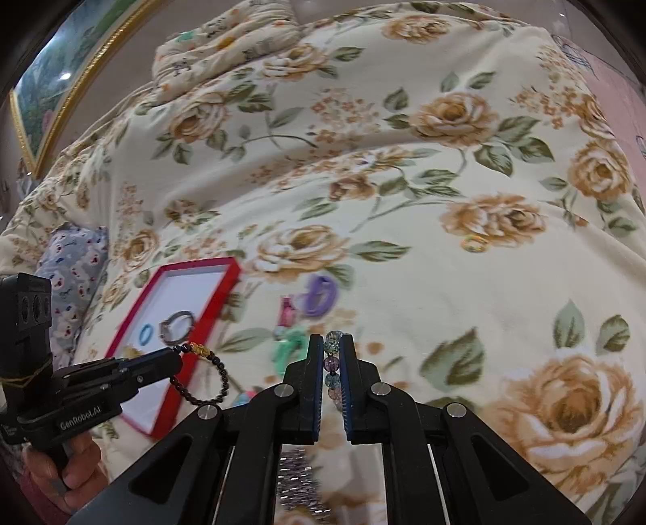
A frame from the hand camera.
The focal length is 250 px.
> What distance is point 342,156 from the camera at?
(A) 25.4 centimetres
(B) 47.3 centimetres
(B) 47.3 centimetres
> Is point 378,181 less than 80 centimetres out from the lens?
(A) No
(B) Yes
(B) Yes
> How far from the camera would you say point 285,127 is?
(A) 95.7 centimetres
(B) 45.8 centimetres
(B) 45.8 centimetres
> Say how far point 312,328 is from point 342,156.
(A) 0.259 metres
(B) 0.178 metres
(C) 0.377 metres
(C) 0.377 metres
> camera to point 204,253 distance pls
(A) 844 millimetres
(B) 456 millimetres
(B) 456 millimetres
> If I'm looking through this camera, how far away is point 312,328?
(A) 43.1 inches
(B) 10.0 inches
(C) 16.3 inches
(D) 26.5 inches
(B) 10.0 inches
